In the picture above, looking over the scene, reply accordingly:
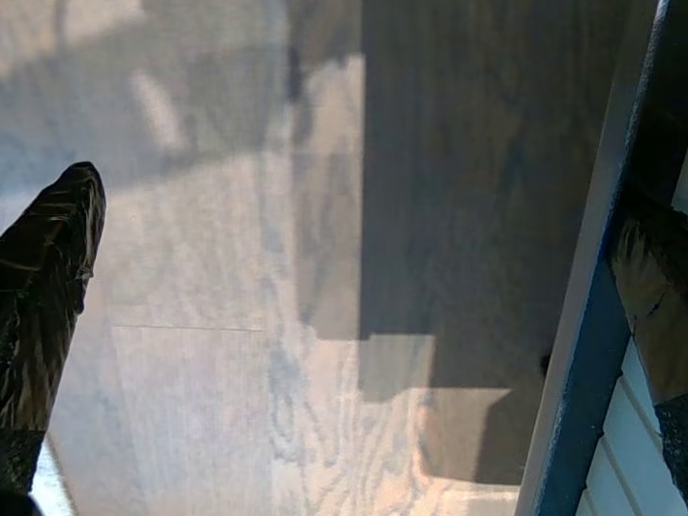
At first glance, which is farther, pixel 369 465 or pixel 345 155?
pixel 369 465

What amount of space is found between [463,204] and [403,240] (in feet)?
0.158

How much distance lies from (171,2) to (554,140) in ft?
0.835

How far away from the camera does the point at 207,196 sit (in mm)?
428

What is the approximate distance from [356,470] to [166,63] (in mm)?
396

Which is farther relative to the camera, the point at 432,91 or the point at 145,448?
the point at 145,448

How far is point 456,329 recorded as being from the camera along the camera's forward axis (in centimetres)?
49.4

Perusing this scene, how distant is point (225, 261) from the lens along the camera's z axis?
45.8cm

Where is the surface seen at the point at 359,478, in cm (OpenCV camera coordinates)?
(1.2, 20.4, 59.0)

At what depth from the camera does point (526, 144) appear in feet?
1.349

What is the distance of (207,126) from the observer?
401 millimetres

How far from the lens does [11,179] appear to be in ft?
1.369

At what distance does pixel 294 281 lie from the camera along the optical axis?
468 millimetres

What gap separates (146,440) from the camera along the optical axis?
1.842ft

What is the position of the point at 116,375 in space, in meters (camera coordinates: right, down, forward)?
(-0.194, 0.099, 0.518)

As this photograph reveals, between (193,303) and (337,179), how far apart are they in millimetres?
154
